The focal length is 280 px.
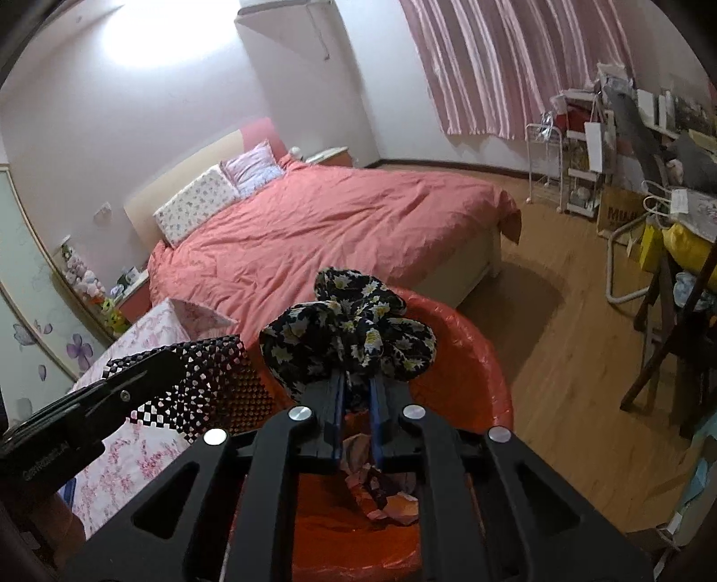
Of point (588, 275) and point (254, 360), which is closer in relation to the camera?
point (254, 360)

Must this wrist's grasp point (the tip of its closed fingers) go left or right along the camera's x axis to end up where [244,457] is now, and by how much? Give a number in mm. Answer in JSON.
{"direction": "left", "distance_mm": 32}

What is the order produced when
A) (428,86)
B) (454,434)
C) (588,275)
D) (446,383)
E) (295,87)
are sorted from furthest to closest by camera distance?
1. (295,87)
2. (428,86)
3. (588,275)
4. (446,383)
5. (454,434)

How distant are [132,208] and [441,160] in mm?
2753

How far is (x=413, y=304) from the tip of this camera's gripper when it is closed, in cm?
12.7

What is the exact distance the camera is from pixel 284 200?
1497 millimetres

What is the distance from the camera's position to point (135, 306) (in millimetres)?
1572

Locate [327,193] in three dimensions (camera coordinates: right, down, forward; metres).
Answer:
(-0.159, -0.492, 1.327)

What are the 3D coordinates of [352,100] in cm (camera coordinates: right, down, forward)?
(-6.8, -203.0, 242.4)

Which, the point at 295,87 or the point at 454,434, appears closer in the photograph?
the point at 454,434

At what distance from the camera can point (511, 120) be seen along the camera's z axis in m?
1.476

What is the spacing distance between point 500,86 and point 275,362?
2170 mm

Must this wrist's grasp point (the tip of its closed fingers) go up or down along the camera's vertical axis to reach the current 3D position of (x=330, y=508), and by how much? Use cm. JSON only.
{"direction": "down", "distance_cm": 23.6}

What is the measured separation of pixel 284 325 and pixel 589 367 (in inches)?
41.45

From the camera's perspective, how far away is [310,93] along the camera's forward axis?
2143 mm

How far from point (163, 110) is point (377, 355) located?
8.328 ft

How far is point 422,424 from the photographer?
70mm

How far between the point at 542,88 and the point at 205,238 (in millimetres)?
2407

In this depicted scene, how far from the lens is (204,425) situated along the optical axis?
11.4 cm

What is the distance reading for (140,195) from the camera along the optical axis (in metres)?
1.557

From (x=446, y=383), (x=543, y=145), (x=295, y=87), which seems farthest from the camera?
(x=295, y=87)

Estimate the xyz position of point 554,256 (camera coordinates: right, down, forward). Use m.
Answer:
(0.981, -0.173, 1.125)

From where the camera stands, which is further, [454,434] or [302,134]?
[302,134]

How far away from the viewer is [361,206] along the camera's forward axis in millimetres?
1050

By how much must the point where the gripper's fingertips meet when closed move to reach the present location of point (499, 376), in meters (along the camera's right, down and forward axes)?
(0.095, 0.022, 0.036)

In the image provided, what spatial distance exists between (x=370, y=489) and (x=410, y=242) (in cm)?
62.5

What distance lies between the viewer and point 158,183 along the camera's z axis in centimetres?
161.7
